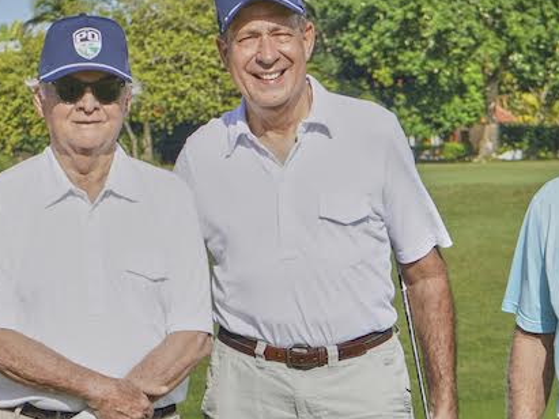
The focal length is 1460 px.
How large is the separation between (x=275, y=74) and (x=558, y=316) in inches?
44.8

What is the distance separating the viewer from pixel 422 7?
180ft

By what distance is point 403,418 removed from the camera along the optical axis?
4534mm

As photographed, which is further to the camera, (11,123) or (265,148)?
(11,123)

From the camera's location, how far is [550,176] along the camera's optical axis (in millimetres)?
40818

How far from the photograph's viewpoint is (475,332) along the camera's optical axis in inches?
667

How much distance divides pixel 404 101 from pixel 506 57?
14.3 ft

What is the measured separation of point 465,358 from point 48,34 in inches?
455

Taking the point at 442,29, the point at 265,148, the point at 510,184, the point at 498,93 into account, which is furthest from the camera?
the point at 498,93

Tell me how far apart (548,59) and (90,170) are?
5595cm

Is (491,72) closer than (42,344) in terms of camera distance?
No

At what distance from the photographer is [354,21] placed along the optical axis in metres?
57.6

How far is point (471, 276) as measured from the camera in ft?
70.9

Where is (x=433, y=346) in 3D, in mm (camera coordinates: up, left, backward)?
(-434, -487, -4665)

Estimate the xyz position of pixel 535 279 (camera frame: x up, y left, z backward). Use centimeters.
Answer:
(-20, -72, -419)

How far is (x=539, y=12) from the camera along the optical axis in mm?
56065

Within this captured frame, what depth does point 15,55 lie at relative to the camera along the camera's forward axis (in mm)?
57198

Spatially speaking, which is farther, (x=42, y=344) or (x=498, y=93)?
(x=498, y=93)

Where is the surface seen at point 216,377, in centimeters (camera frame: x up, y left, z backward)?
(-52, 19, -453)

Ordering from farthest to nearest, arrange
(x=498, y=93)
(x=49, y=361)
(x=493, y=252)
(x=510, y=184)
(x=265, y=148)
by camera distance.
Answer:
1. (x=498, y=93)
2. (x=510, y=184)
3. (x=493, y=252)
4. (x=265, y=148)
5. (x=49, y=361)

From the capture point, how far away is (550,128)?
67325 millimetres

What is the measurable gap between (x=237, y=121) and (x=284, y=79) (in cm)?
22

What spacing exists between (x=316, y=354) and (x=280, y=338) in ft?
0.39
